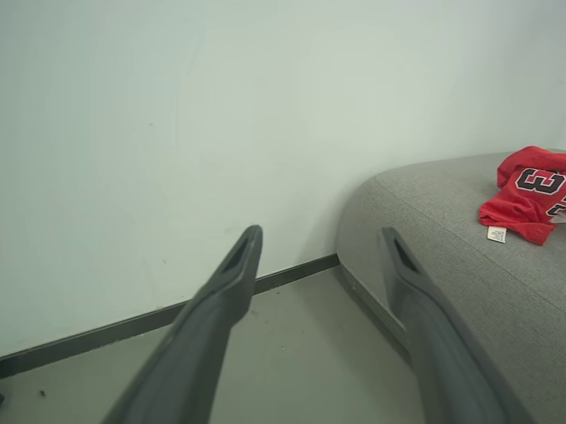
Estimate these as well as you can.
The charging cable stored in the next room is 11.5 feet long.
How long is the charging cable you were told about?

The charging cable is 11.5 feet long.

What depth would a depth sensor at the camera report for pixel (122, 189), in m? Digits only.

0.440

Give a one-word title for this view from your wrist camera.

Indoors

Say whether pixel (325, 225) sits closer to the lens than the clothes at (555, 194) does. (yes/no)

no

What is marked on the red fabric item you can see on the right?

Black numbers with white outlines

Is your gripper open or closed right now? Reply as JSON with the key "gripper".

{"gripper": "open"}

